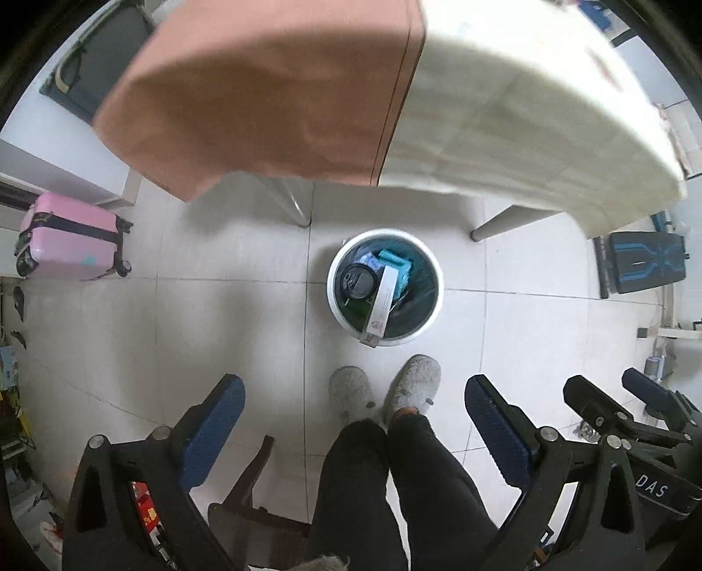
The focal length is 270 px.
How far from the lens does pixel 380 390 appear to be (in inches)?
31.74

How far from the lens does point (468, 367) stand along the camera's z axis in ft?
2.661

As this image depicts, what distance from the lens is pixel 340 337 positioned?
807 mm

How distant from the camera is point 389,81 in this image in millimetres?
169

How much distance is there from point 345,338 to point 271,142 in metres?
0.630

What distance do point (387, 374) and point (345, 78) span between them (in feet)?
2.541

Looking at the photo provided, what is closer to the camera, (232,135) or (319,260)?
(232,135)

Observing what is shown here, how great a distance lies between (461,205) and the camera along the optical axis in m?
0.814

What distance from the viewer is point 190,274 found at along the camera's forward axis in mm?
804

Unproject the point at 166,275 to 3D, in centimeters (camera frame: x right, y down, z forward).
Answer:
(-67.2, -8.2, 80.3)

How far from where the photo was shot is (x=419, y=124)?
22.5cm

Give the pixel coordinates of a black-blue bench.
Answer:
[645, 264]

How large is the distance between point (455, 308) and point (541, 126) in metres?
0.681

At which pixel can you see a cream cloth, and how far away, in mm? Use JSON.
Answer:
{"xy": [527, 101], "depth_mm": 153}

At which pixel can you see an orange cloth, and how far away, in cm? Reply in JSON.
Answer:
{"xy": [263, 97], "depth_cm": 18.3}

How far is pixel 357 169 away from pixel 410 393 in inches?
24.97

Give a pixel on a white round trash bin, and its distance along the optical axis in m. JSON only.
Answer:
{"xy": [334, 281], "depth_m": 0.554}

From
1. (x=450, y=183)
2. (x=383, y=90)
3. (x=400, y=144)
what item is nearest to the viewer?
(x=383, y=90)

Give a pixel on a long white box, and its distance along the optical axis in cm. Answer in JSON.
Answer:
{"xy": [383, 303], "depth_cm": 55.8}

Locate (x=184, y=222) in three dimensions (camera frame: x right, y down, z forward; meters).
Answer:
(-0.608, -0.275, 0.811)

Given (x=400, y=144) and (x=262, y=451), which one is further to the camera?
(x=262, y=451)

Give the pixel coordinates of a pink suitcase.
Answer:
[70,237]

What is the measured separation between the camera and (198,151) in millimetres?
252
